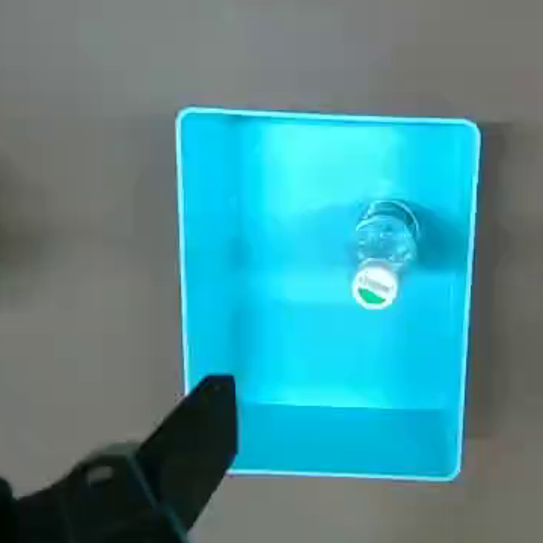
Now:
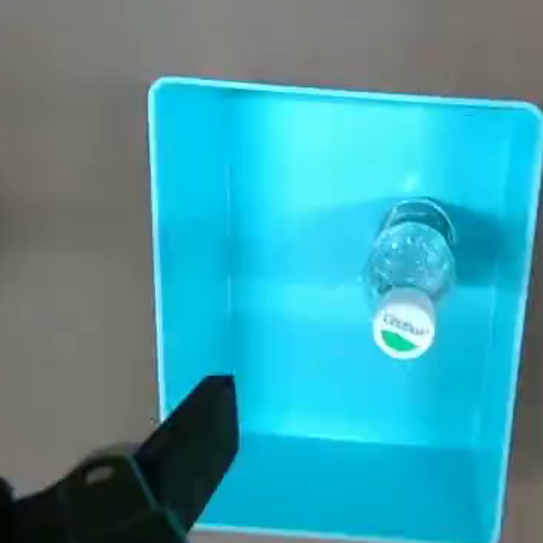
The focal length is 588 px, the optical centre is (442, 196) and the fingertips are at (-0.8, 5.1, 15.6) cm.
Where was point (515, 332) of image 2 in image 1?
[464, 308]
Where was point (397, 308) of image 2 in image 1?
[368, 271]
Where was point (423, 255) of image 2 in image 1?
[389, 239]
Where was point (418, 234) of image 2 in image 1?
[387, 223]
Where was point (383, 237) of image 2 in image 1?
[360, 226]
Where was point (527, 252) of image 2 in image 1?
[470, 239]
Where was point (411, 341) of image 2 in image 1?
[378, 296]
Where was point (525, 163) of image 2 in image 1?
[466, 168]
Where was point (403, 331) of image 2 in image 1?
[372, 288]
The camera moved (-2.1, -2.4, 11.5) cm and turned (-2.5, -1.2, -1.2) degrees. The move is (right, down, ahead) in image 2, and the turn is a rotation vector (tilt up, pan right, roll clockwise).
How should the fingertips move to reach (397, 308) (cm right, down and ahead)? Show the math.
Same point in image 1: (368, 271)
Lens distortion: small
With the camera's turn undone = (368, 271) rotated by (2.5, 1.2, 1.2) degrees = (380, 243)
Disparity in y = 243 − 308 = -65 px
Pixels from centre = 243 − 196 = 47 px
Depth = (focal length × move down − pixels from centre × move ahead) ÷ disparity = (588 × (-2.4) − 47 × 11.5) ÷ (-65) = (-1411.2 − 540.5) ÷ (-65) = -1951.7 ÷ (-65) = 30.0 cm
Right of the camera = (x − centre x) × depth ÷ focal length = (397 − 442) × 30.0 ÷ 588 = -2.3 cm
Down from the camera = (y − centre y) × depth ÷ focal length = (308 − 196) × 30.0 ÷ 588 = 5.7 cm
From the fingertips = (right, down, depth) − fingertips = (-2.3, 5.7, 30.0) − (-0.8, 5.1, 15.6) = (-1.5, 0.6, 14.4) cm
Between the fingers? no
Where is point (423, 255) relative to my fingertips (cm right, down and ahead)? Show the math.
Same point in image 1: (389, 239)
Lens distortion: small
With the camera's turn undone = (389, 239) rotated by (2.5, 1.2, 1.2) degrees = (401, 212)
Disparity in y = 212 − 255 = -43 px
Pixels from centre = 212 − 196 = 16 px
Depth = (focal length × move down − pixels from centre × move ahead) ÷ disparity = (588 × (-2.4) − 16 × 11.5) ÷ (-43) = (-1411.2 − 184) ÷ (-43) = -1595.2 ÷ (-43) = 37.1 cm
Right of the camera = (x − centre x) × depth ÷ focal length = (423 − 442) × 37.1 ÷ 588 = -1.2 cm
Down from the camera = (y − centre y) × depth ÷ focal length = (255 − 196) × 37.1 ÷ 588 = 3.7 cm
From the fingertips = (right, down, depth) − fingertips = (-1.2, 3.7, 37.1) − (-0.8, 5.1, 15.6) = (-0.4, -1.4, 21.5) cm
Between the fingers? no
